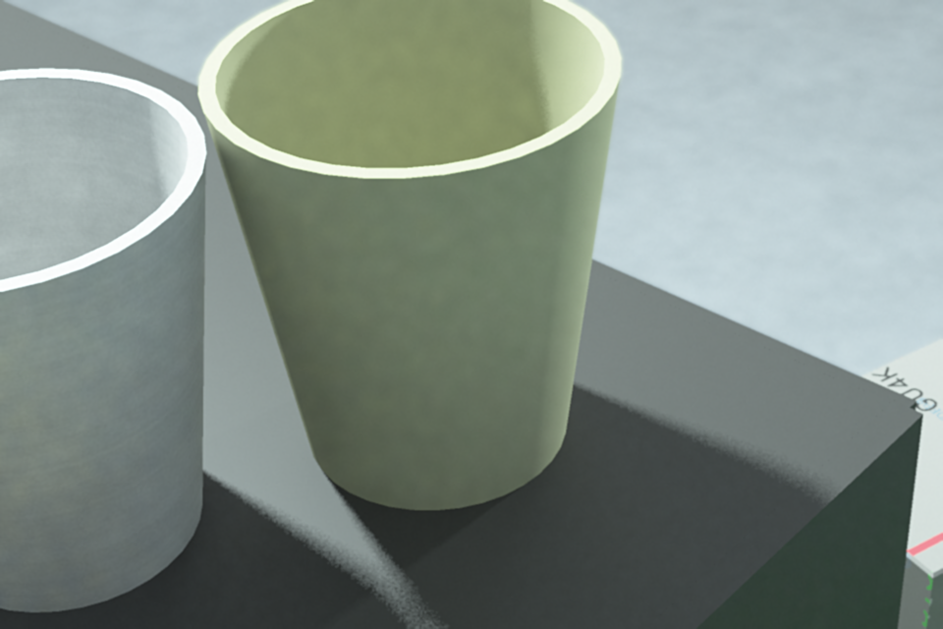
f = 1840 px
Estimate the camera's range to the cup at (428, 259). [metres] 0.322 meters
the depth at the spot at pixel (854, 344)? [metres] 1.947 meters
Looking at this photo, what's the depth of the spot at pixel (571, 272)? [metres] 0.345 meters
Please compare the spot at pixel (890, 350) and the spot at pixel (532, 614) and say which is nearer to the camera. the spot at pixel (532, 614)
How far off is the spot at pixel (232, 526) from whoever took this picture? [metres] 0.368 meters
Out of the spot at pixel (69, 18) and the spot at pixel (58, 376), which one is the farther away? the spot at pixel (69, 18)
